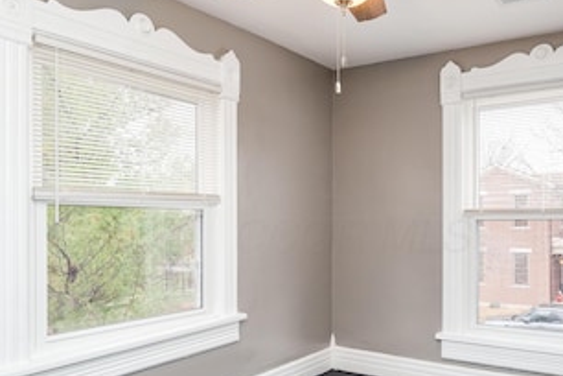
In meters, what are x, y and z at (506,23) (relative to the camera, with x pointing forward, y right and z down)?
(3.21, 1.43, -1.03)

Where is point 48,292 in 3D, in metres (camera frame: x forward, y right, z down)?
(2.56, -1.06, 0.50)

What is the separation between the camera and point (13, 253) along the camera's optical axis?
2383mm

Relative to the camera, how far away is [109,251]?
2850 mm

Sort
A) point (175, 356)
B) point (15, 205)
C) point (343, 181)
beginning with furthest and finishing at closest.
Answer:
1. point (343, 181)
2. point (175, 356)
3. point (15, 205)

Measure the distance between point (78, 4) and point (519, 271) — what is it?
3039 millimetres

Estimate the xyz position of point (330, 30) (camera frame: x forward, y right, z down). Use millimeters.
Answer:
(3512, 344, -1020)

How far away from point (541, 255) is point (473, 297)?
574 mm

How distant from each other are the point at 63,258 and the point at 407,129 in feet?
8.18

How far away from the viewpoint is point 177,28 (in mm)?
3160

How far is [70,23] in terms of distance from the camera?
8.68 feet

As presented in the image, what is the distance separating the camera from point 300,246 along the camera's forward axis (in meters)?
3.96

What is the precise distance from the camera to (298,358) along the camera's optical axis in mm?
3853

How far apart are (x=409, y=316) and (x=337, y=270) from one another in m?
0.72

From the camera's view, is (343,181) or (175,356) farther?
(343,181)

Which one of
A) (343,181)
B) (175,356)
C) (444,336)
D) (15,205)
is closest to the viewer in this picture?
(15,205)

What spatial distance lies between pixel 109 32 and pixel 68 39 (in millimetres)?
221

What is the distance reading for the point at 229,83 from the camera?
342 cm

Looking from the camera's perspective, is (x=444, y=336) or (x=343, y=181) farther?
(x=343, y=181)

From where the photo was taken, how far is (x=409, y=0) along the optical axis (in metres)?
2.99

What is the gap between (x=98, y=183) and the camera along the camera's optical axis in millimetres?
2758

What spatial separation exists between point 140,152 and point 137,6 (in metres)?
0.75

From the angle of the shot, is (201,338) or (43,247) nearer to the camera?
(43,247)
